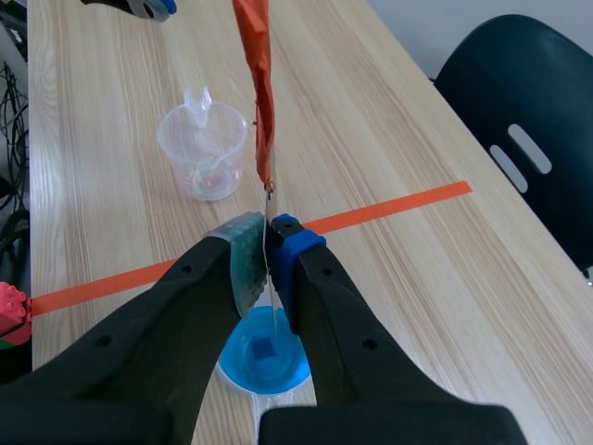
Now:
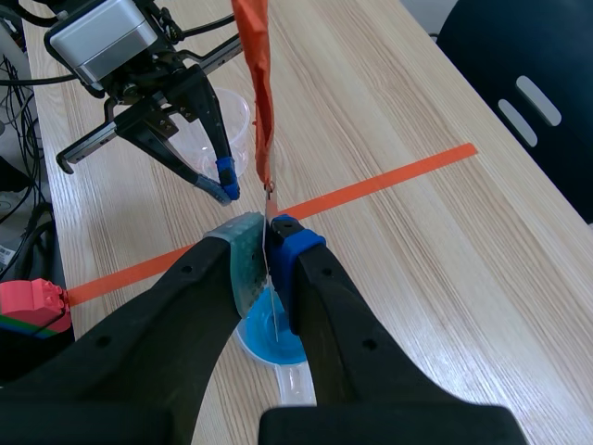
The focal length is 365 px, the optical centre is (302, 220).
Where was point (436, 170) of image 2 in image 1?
[431, 204]
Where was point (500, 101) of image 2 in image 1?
[492, 147]
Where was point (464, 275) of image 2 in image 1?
[456, 313]
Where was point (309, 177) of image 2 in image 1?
[301, 201]
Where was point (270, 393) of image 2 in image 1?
[242, 426]
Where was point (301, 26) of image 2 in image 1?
[305, 57]
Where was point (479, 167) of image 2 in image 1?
[473, 205]
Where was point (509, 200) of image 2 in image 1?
[501, 240]
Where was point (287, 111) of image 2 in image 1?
[285, 135]
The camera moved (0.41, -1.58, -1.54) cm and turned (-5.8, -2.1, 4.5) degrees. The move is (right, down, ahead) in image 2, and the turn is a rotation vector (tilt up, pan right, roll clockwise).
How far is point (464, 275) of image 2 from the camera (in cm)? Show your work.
In image 1: (456, 313)
Lens distortion: small
Corrected for the turn = (456, 313) rotated by (5.8, 2.1, -4.5) degrees = (474, 263)
Disparity in y = 263 - 275 = -12 px
Pixels from centre = 263 - 220 = 43 px
Depth = (focal length * move down - pixels from centre * move ahead) / disparity = (365 * (-1.58) - 43 * (-1.54)) / (-12) = (-576.7 - (-66.22)) / (-12) = -510.48 / (-12) = 42.5 cm
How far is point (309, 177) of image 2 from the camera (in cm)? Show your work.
In image 1: (301, 201)
Lens distortion: small
Corrected for the turn = (301, 201) rotated by (5.8, 2.1, -4.5) degrees = (311, 163)
Disparity in y = 163 - 177 = -14 px
Pixels from centre = 163 - 220 = -57 px
Depth = (focal length * move down - pixels from centre * move ahead) / disparity = (365 * (-1.58) - (-57) * (-1.54)) / (-14) = (-576.7 - 87.78) / (-14) = -664.48 / (-14) = 47.5 cm
